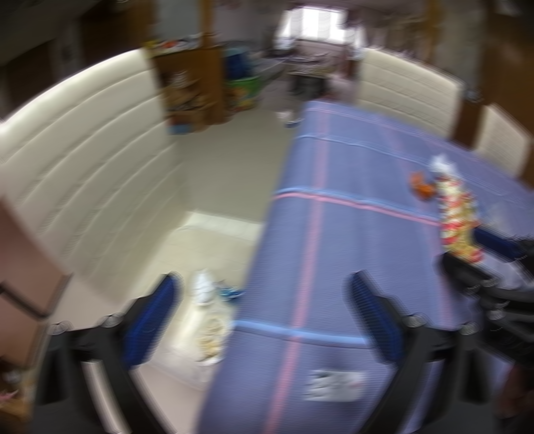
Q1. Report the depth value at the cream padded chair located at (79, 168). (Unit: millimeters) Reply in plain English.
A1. 266 millimetres.

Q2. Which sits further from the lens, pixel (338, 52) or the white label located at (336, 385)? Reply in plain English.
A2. Farther: pixel (338, 52)

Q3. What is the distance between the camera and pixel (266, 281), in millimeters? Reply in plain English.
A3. Estimated at 192 millimetres.

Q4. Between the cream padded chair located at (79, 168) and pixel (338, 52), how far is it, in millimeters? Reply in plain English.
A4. ~6248 millimetres

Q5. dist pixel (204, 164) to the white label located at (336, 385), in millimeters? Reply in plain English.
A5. 1720 millimetres or so.

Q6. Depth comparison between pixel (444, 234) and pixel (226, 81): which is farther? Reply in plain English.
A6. Pixel (226, 81) is further.

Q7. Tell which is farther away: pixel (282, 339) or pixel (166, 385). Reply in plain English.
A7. I'd go with pixel (166, 385).

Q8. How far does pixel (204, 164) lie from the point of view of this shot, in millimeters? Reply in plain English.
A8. Pixel (204, 164) sits about 1657 millimetres away.

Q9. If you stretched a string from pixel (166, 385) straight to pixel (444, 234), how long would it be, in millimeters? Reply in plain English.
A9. About 862 millimetres.

